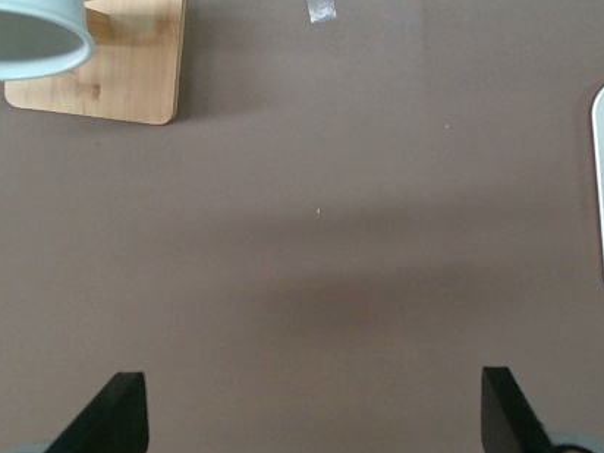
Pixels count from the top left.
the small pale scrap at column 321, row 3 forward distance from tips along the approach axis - 37.8 cm
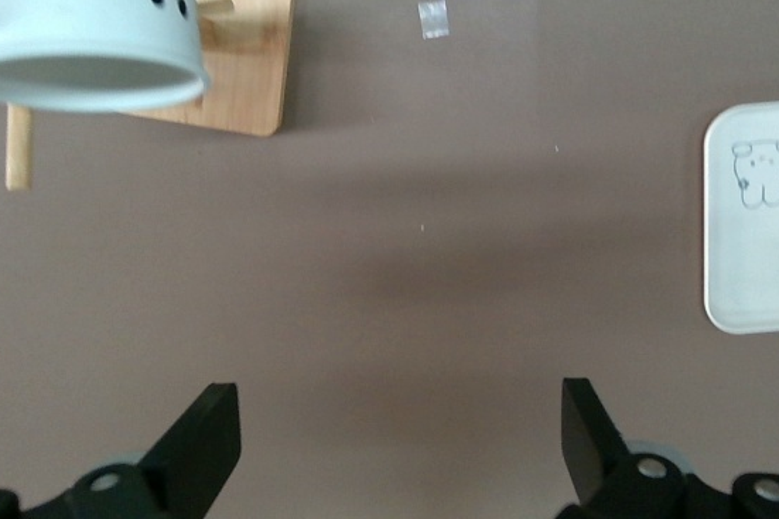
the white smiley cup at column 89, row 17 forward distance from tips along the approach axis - 5.6 cm
